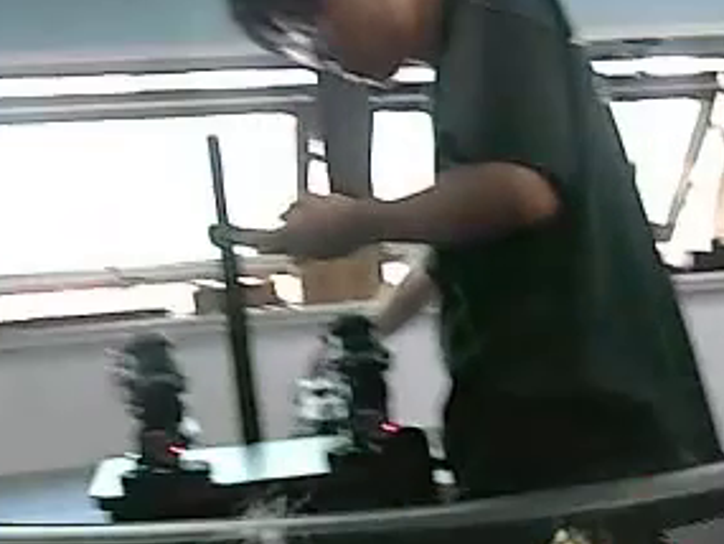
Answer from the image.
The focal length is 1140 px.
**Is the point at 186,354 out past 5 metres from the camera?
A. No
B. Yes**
A

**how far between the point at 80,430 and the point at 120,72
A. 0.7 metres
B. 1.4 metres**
A

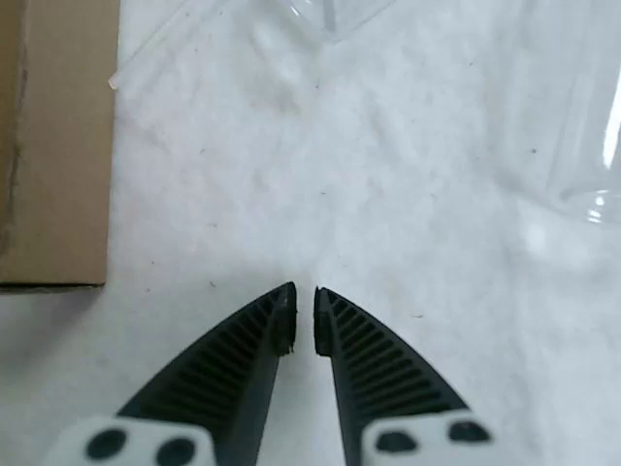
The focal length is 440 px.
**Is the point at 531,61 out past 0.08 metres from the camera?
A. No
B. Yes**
B

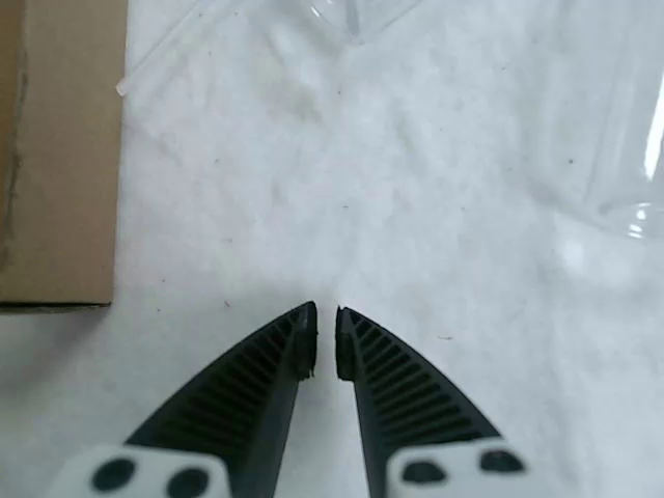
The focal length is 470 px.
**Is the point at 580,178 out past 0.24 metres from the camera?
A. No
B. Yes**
A

